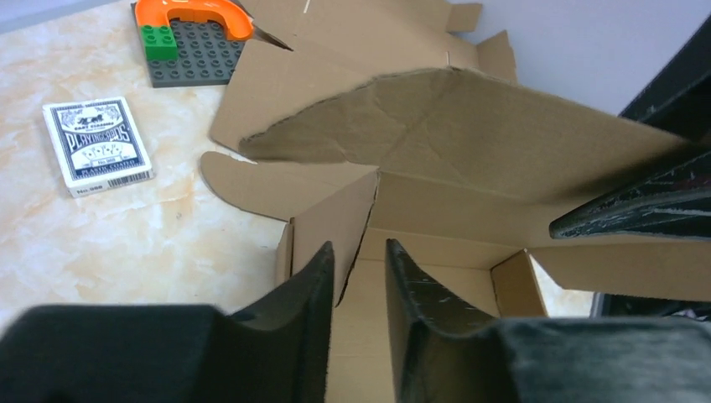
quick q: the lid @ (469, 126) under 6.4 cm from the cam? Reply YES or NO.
NO
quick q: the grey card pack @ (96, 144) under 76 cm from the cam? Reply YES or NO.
YES
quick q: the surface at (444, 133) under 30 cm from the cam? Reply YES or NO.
YES
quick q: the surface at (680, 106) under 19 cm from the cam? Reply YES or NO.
YES
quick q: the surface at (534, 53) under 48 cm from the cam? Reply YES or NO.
NO
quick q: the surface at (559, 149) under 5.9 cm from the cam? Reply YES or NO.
NO
